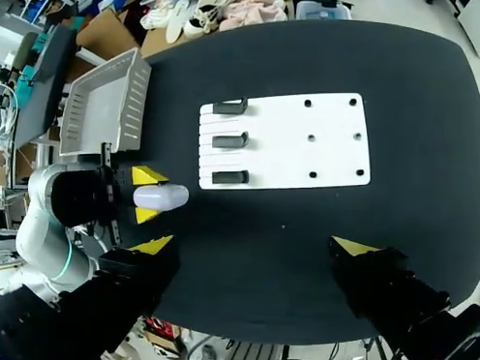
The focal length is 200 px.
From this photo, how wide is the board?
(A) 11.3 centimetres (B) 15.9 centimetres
(B) 15.9 centimetres

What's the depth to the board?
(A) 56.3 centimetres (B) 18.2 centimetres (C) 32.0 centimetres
(C) 32.0 centimetres

